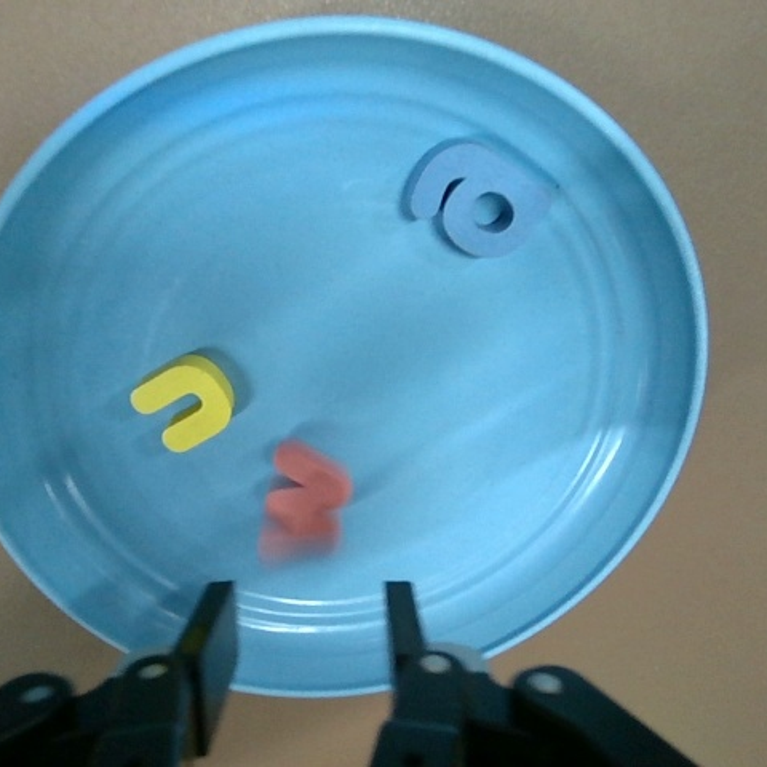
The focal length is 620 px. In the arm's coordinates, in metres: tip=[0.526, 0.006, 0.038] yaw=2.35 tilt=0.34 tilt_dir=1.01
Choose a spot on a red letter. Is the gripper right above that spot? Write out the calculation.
Red letter: at (304, 499)
Spot straight below the gripper: (305, 523)
Gap right in the image: about 0.000 m
Gap up in the image: about 0.008 m
Image right, in the arm's axes = (cos(yaw), sin(yaw)) = (cos(2.35), sin(2.35)) = (-0.703, 0.711)
Image up, in the arm's axes = (-sin(yaw), cos(yaw)) = (-0.711, -0.703)
Move = gap right * image right + gap up * image up = 0.000 * (-0.703, 0.711) + 0.008 * (-0.711, -0.703) = (-0.006, -0.006) m
Target = tip + move = (0.526, 0.006) + (-0.006, -0.006) = (0.520, 0.000) m
Distance to move = sqrt((-0.006)^2 + (-0.006)^2) = 0.008 m
Lined up (within 0.02 m)? 0.008 < 0.02, so yes
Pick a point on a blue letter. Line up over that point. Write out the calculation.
Blue letter: at (480, 200)
Spot straight below the gripper: (305, 523)
Gap right in the image: about 0.050 m
Gap up in the image: about 0.099 m
Image right, in the arm's axes = (cos(yaw), sin(yaw)) = (cos(2.35), sin(2.35)) = (-0.703, 0.711)
Image up, in the arm's axes = (-sin(yaw), cos(yaw)) = (-0.711, -0.703)
Move = gap right * image right + gap up * image up = 0.050 * (-0.703, 0.711) + 0.099 * (-0.711, -0.703) = (-0.106, -0.034) m
Target = tip + move = (0.526, 0.006) + (-0.106, -0.034) = (0.420, -0.028) m
Distance to move = sqrt((-0.106)^2 + (-0.034)^2) = 0.111 m
Lined up already (within 0.02 m)? 0.111 >= 0.02, so no
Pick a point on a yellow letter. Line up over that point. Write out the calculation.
Yellow letter: at (213, 393)
Spot straight below the gripper: (305, 523)
Gap right in the image: about -0.024 m
Gap up in the image: about 0.049 m
Image right, in the arm's axes = (cos(yaw), sin(yaw)) = (cos(2.35), sin(2.35)) = (-0.703, 0.711)
Image up, in the arm's axes = (-sin(yaw), cos(yaw)) = (-0.711, -0.703)
Move = gap right * image right + gap up * image up = -0.024 * (-0.703, 0.711) + 0.049 * (-0.711, -0.703) = (-0.018, -0.052) m
Target = tip + move = (0.526, 0.006) + (-0.018, -0.052) = (0.508, -0.046) m
Distance to move = sqrt((-0.018)^2 + (-0.052)^2) = 0.055 m
Lined up already (within 0.02 m)? 0.055 >= 0.02, so no
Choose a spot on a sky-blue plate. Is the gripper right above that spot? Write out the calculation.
Sky-blue plate: at (77, 238)
Spot straight below the gripper: (305, 523)
Gap right in the image: about -0.051 m
Gap up in the image: about 0.094 m
Image right, in the arm's axes = (cos(yaw), sin(yaw)) = (cos(2.35), sin(2.35)) = (-0.703, 0.711)
Image up, in the arm's axes = (-sin(yaw), cos(yaw)) = (-0.711, -0.703)
Move = gap right * image right + gap up * image up = -0.051 * (-0.703, 0.711) + 0.094 * (-0.711, -0.703) = (-0.031, -0.102) m
Target = tip + move = (0.526, 0.006) + (-0.031, -0.102) = (0.495, -0.096) m
Distance to move = sqrt((-0.031)^2 + (-0.102)^2) = 0.107 m
Lined up (within 0.02 m)? 0.107 >= 0.02, so no
